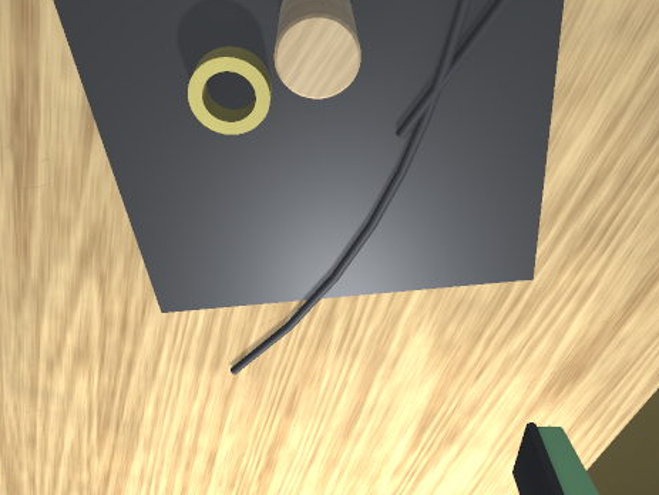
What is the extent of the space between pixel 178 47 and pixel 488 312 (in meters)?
0.305

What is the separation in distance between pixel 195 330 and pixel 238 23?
25.2 cm

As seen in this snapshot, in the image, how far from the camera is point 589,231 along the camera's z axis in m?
0.442

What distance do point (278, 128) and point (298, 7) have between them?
10.9 centimetres

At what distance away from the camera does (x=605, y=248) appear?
45.2cm

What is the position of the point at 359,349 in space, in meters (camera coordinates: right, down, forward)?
(0.024, 0.084, 0.508)

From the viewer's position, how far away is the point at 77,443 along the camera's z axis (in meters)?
0.575

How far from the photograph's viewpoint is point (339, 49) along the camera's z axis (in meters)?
0.280

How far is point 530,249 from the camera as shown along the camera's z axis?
0.451 meters

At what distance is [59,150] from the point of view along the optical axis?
39.1cm

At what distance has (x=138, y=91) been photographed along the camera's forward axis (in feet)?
1.210

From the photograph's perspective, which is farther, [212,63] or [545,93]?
[545,93]

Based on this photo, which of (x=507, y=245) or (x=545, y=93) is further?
(x=507, y=245)

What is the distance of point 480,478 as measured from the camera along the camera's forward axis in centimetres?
62.0

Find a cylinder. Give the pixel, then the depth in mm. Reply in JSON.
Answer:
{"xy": [316, 39], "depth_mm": 277}

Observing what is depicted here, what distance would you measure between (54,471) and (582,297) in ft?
1.698

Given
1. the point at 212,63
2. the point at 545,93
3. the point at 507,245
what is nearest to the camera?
the point at 212,63

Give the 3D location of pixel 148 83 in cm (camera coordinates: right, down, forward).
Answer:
(-11.2, -10.2, 36.6)
